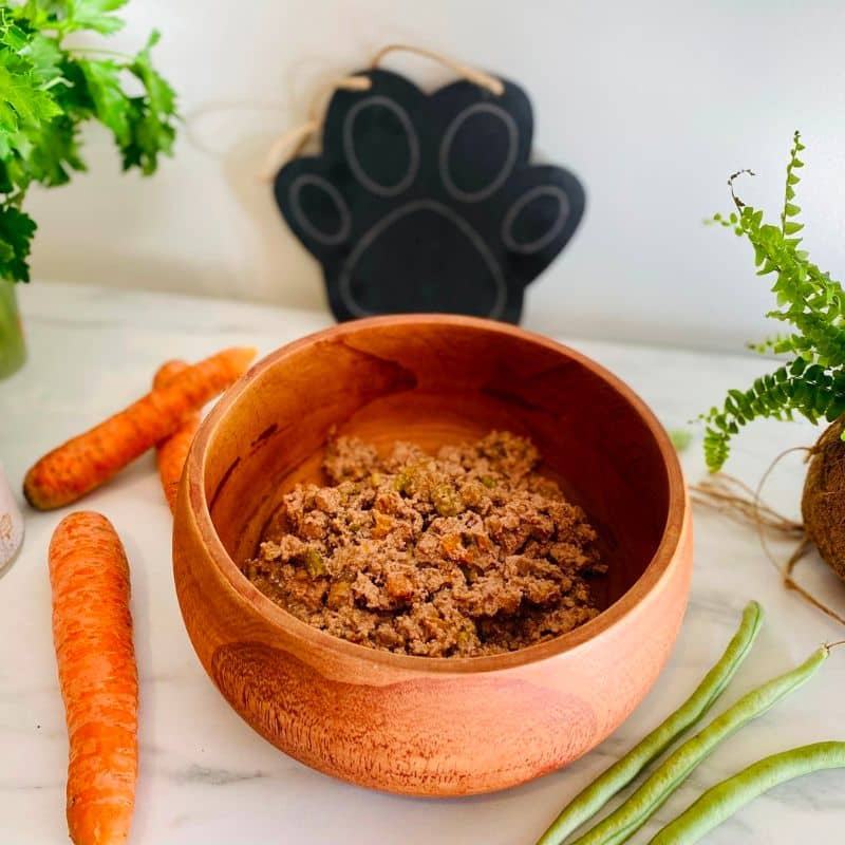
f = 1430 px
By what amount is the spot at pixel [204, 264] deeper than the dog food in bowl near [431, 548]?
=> approx. 8.9 inches
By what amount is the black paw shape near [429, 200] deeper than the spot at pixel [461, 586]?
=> approx. 6.7 inches
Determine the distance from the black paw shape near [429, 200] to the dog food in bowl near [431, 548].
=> approx. 9.1 inches
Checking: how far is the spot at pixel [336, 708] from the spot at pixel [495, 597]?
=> approx. 3.8 inches
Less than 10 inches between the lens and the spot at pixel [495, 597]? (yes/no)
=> no
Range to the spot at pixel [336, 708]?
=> approx. 20.3 inches
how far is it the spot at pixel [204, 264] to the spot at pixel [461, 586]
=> approx. 12.6 inches
